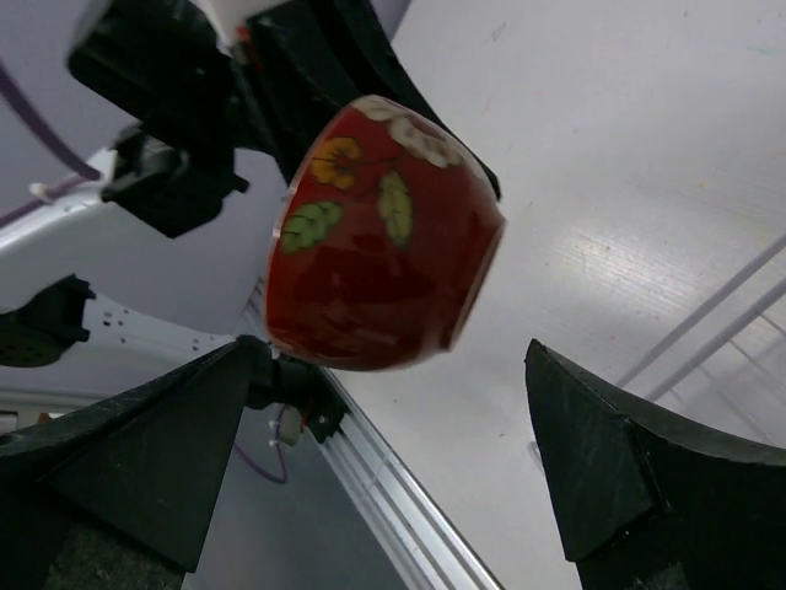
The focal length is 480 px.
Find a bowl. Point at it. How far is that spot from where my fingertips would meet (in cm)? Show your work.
Where the fingertips would meet: at (385, 352), depth ≈ 14.9 cm
Bowl: at (391, 226), depth ≈ 15.3 cm
Ahead = object depth - fingertip depth = 15.3 - 14.9 = 0.4 cm
Right of the fingertips ≈ 0.2 cm
Down from the fingertips ≈ -3.9 cm
Straight-line distance = sqrt(ahead^2 + right^2 + down^2) = sqrt(0.4^2 + 0.2^2 + (-3.9)^2) = 3.9 cm
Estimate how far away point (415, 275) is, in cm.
15.8
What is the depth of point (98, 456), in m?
0.076
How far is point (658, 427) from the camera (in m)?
0.083
